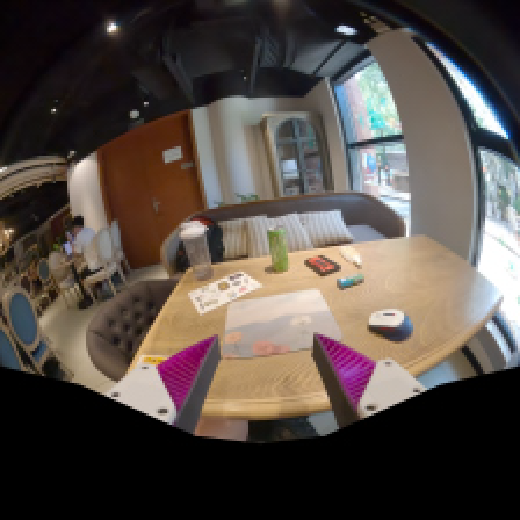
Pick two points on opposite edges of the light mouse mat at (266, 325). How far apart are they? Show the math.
True span ≈ 25.6 cm
Edge pixels: (225, 333), (331, 315)
Span in the image = √((331 - 225)² + (333 - 315)²) = 108 px
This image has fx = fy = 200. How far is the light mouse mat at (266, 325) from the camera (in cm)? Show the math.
Distance = focal length × true span / span in the image = 200 × 25.6 / 108 = 47.4 cm
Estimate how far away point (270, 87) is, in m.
2.281
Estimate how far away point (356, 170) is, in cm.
219.2
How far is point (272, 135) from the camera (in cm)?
240.4
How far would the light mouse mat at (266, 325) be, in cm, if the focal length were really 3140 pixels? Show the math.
Distance = focal length × true span / span in the image = 3140 × 25.6 / 108 = 744.3 cm
